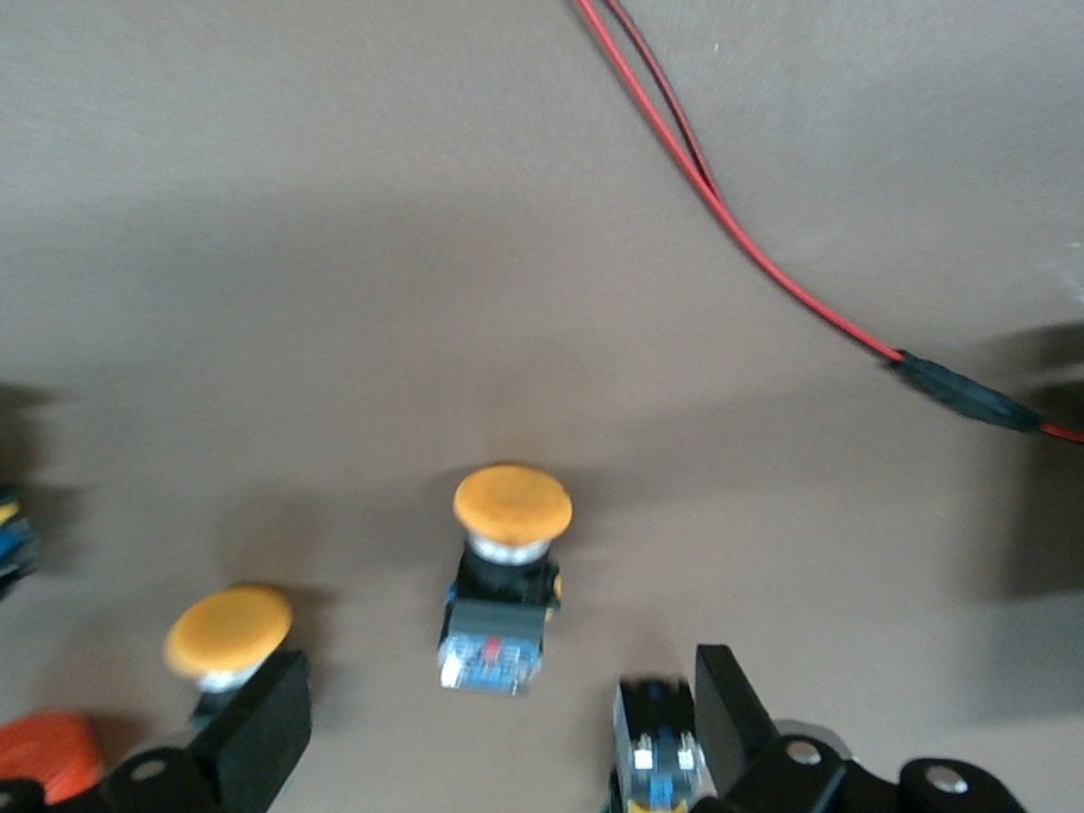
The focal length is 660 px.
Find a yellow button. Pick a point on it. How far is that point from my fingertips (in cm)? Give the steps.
Where the fingertips would meet: at (506, 662), depth: about 16.4 cm
Yellow button: at (510, 503), depth: about 21.3 cm
Forward = object depth - fingertip depth = 21.3 - 16.4 = 4.9 cm
Right of the fingertips: about -0.2 cm
Down from the fingertips: about -3.3 cm
Straight-line distance = sqrt(forward^2 + right^2 + down^2) = sqrt(4.9^2 + (-0.2)^2 + (-3.3)^2) = 5.9 cm
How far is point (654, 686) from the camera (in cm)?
27.1
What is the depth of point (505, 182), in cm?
19.5
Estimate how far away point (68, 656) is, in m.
0.261
